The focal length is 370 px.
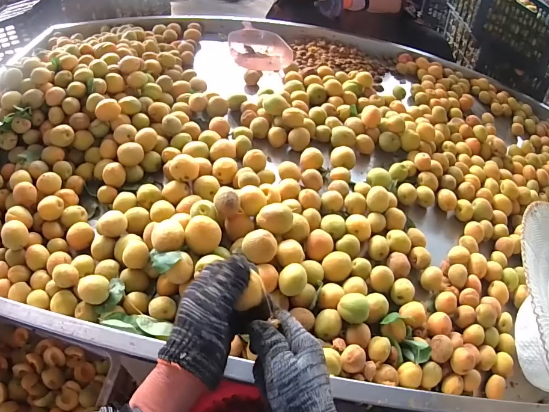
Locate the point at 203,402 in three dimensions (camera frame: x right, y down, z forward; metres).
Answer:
(-0.139, 0.421, 0.708)

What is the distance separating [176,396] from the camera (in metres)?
0.282

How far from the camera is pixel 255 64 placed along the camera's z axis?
3.110 ft

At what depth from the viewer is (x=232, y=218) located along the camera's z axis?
0.552 m

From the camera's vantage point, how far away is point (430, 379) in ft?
1.465

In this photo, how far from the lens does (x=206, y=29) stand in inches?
43.81

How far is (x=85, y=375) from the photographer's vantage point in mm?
545

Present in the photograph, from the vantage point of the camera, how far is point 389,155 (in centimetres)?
78.8

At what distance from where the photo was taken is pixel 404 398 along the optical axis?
0.393 m

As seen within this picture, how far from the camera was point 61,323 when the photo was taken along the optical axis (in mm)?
398
